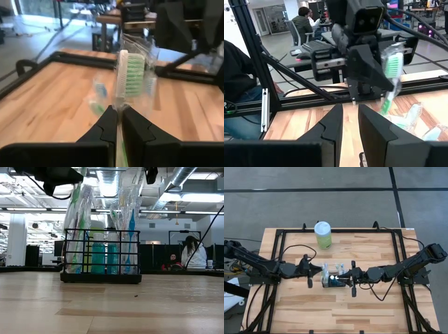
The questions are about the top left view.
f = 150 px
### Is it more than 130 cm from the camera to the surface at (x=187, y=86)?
No

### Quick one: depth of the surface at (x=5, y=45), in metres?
3.178 m

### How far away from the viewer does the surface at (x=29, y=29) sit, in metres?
3.975 m

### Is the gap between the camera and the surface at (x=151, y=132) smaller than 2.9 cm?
No

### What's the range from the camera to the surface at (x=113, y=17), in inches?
70.7 in

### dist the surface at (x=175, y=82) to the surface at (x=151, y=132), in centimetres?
60.4 cm

